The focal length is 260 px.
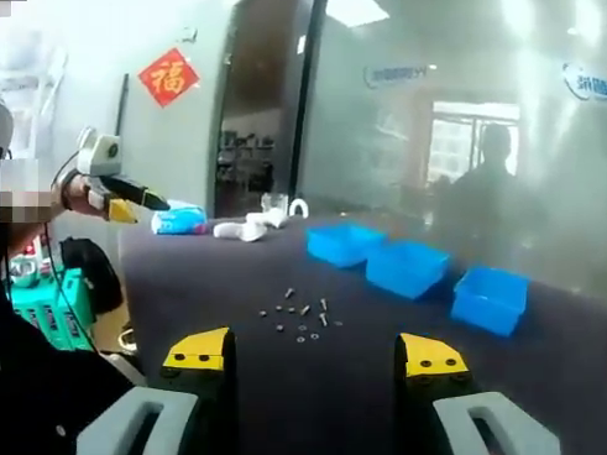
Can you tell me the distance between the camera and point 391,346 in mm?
287

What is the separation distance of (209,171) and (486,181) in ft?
5.549

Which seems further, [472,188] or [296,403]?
[472,188]

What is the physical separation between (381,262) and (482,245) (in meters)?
0.351

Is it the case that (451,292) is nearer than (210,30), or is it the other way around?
(451,292)

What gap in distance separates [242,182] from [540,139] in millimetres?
1771

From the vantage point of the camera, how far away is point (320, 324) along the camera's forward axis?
0.331 meters

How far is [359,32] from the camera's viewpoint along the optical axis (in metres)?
0.751

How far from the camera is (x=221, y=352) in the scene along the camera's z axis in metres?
0.088

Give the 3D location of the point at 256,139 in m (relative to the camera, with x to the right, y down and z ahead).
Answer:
(-0.298, -0.547, 1.551)

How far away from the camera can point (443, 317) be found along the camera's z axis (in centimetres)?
34.8

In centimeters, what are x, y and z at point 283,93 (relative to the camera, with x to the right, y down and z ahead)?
(-9.3, -57.7, 102.5)

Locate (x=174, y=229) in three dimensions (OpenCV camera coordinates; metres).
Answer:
(-0.327, 0.008, 0.609)

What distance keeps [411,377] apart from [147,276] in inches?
17.56

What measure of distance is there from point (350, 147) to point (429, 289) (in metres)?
0.583

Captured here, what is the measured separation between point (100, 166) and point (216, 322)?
29.3 centimetres

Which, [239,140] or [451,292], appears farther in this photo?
[239,140]

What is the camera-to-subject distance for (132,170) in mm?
1450

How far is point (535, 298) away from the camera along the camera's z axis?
14.56 inches

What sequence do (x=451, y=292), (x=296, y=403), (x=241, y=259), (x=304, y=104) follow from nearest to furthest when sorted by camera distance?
(x=296, y=403)
(x=451, y=292)
(x=241, y=259)
(x=304, y=104)

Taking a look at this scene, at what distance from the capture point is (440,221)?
2.154ft

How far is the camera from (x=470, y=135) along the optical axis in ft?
1.813

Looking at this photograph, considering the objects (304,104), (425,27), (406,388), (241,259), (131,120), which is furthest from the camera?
(131,120)
